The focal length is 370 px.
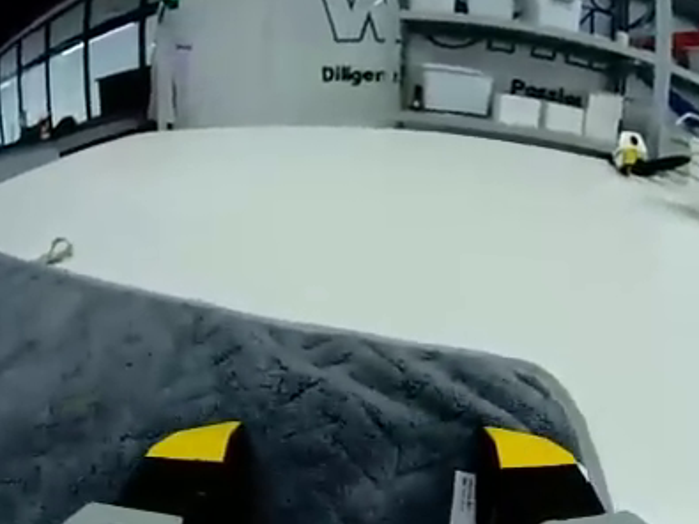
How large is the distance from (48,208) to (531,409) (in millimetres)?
545

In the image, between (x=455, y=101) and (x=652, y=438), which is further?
(x=455, y=101)

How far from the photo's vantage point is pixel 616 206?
39.3 centimetres

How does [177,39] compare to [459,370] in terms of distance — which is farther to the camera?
[177,39]

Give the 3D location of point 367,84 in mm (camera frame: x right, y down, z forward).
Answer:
(118, -1207, 2338)

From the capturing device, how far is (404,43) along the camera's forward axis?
2070 millimetres

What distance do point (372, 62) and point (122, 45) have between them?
9.577ft

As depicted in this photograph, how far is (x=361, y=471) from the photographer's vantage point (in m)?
0.089

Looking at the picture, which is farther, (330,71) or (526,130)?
(330,71)

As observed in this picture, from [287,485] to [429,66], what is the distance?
84.76 inches

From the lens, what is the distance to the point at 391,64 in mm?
2241

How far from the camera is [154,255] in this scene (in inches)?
9.90

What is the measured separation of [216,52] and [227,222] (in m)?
2.710

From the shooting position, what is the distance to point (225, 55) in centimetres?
236.9

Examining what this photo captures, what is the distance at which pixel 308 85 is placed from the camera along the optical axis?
2.425 m

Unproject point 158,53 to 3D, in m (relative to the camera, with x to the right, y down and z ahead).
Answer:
(-1.339, -1.450, 2.070)

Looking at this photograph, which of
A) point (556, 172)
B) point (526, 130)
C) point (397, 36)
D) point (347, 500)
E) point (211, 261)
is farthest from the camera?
point (397, 36)

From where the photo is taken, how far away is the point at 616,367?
0.147m

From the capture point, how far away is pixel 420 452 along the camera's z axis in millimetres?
94

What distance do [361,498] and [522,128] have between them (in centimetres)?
205.4

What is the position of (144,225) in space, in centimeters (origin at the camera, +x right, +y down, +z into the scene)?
(-18.7, -3.3, 30.4)

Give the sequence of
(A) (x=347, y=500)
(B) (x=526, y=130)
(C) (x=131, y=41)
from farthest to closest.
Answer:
(C) (x=131, y=41) → (B) (x=526, y=130) → (A) (x=347, y=500)

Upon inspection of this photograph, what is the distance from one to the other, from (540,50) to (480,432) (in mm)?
2629
